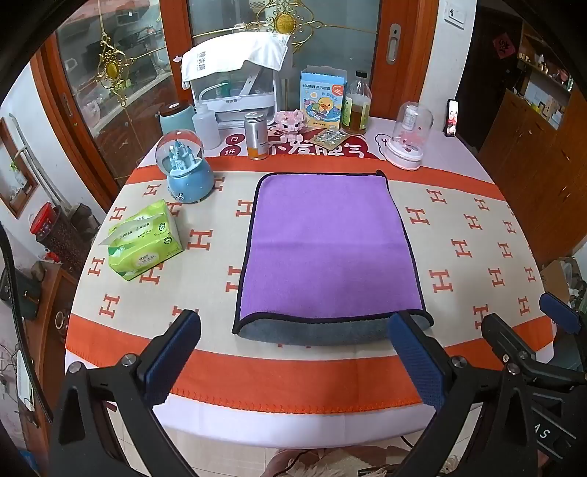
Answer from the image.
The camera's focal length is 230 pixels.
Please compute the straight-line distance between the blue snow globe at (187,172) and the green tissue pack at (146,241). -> 155 mm
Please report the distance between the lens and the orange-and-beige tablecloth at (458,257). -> 364 mm
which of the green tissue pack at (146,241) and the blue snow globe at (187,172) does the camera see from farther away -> the blue snow globe
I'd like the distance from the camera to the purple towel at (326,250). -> 368 mm
